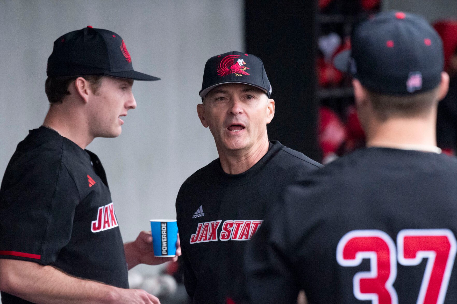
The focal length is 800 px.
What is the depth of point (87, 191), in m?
1.837
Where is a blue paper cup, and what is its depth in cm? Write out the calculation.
Pixel: (164, 237)
Endpoints: (162, 219), (166, 257)
Span in pixels = sqrt((166 - 162)^2 + (257 - 219)^2) = 38 px
Actual span ≈ 9.1 cm
Distance = focal length * actual span / span in pixels = 800 * 9.1 / 38 = 191.6 cm
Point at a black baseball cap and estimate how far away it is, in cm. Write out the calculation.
Pixel: (92, 55)
Endpoints: (52, 50), (159, 78)
Span in pixels = sqrt((159 - 52)^2 + (78 - 50)^2) = 111 px
Actual span ≈ 26.9 cm
Distance = focal length * actual span / span in pixels = 800 * 26.9 / 111 = 193.9 cm
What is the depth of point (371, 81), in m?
1.385
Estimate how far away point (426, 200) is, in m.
1.361
